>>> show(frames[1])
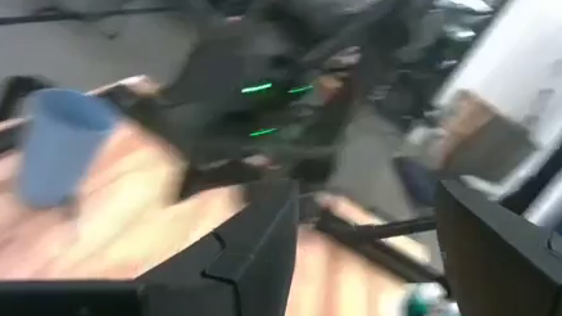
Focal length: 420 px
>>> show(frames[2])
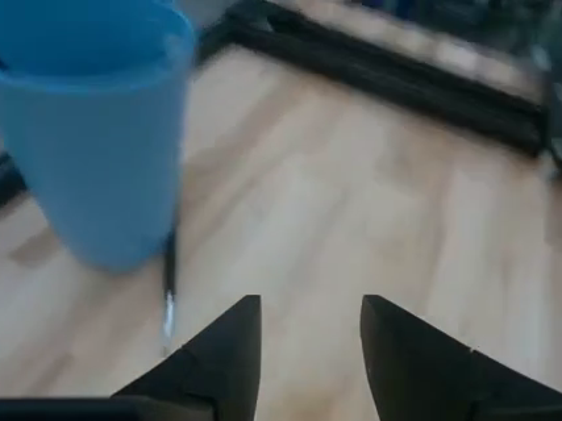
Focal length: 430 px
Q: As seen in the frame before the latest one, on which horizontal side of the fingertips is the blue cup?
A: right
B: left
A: B
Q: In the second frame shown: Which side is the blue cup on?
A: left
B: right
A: A
